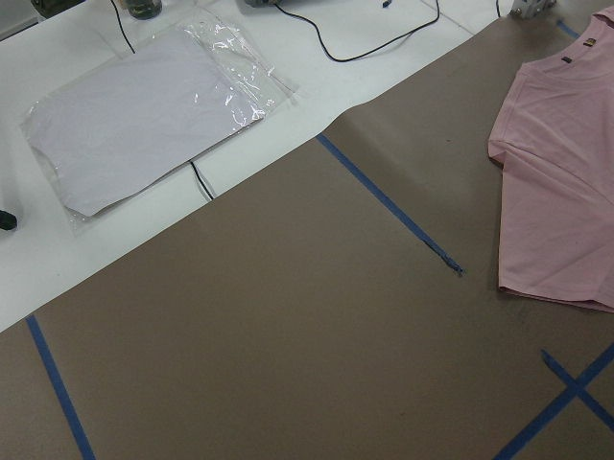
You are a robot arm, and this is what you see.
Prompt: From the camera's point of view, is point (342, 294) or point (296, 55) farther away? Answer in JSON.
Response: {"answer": "point (296, 55)"}

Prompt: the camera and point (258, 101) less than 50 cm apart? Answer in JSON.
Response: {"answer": false}

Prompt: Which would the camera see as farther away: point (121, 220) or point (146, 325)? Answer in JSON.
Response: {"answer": "point (121, 220)"}

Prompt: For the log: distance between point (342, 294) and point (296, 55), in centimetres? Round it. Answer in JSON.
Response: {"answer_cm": 52}

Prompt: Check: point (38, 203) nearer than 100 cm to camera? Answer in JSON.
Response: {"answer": true}

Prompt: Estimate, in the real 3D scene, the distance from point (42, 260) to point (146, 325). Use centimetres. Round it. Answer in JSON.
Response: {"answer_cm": 27}

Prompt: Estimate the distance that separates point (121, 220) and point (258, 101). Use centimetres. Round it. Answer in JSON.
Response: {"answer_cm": 30}

